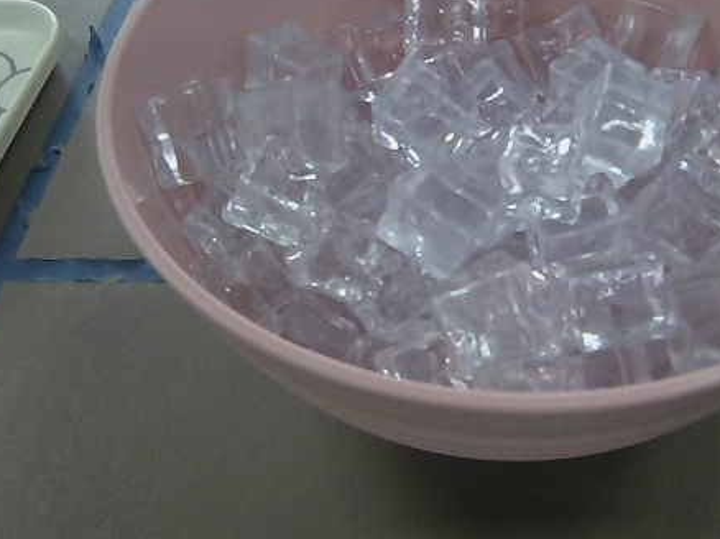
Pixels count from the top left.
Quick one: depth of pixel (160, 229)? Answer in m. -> 0.178 m
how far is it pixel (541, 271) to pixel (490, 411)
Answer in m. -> 0.060 m
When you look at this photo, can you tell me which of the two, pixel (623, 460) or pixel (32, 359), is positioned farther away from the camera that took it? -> pixel (32, 359)
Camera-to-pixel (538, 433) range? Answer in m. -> 0.139 m
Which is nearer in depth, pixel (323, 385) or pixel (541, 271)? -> pixel (323, 385)
